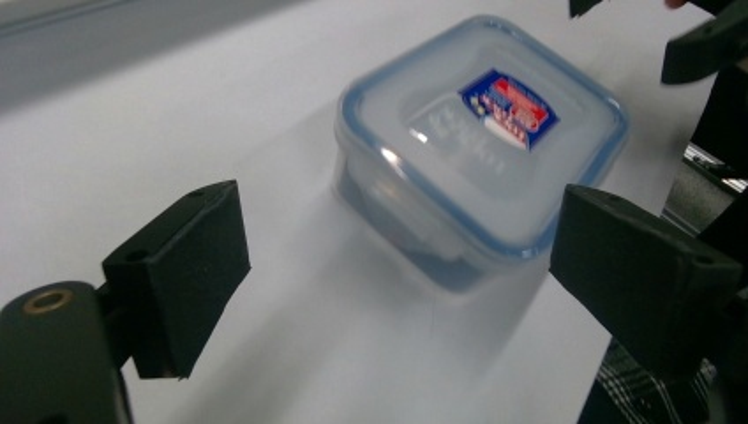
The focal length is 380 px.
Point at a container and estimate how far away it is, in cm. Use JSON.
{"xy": [480, 142], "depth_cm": 14.1}
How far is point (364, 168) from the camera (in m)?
0.135
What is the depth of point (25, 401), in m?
0.046
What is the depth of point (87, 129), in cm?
16.2
